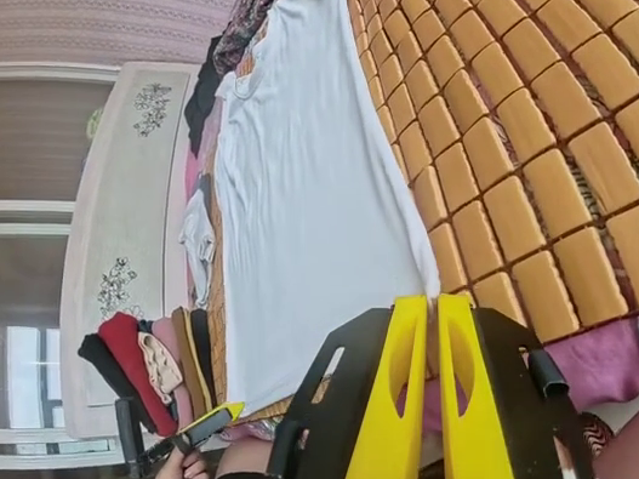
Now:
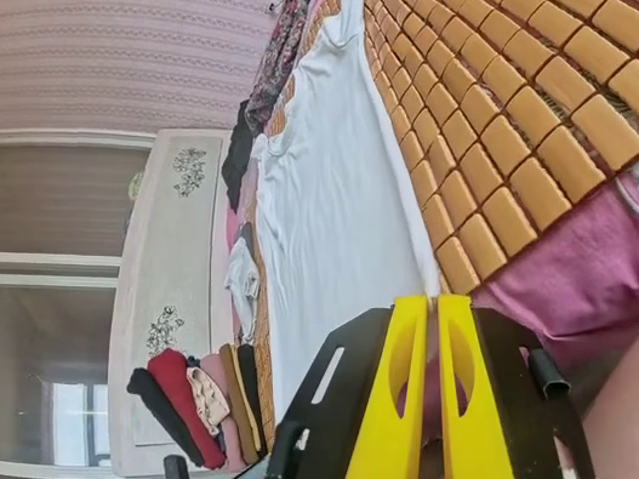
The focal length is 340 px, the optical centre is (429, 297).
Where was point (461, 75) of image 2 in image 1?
[469, 97]
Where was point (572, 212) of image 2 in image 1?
[578, 332]
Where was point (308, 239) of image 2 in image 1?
[268, 226]
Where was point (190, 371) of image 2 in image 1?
[142, 337]
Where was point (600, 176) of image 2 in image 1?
[622, 309]
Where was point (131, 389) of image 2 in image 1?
[83, 354]
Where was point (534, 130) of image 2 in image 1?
[554, 216]
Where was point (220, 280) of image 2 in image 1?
[175, 233]
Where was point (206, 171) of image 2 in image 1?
[169, 110]
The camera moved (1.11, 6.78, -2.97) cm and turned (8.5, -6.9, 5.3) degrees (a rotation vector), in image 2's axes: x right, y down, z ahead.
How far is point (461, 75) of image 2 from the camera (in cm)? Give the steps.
In image 1: (469, 97)
Lens distortion: too large to triangulate
Depth by eye ≈ 20.6 cm
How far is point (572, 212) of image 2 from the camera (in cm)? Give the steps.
In image 1: (578, 332)
Lens distortion: too large to triangulate
Depth by eye ≈ 15.2 cm
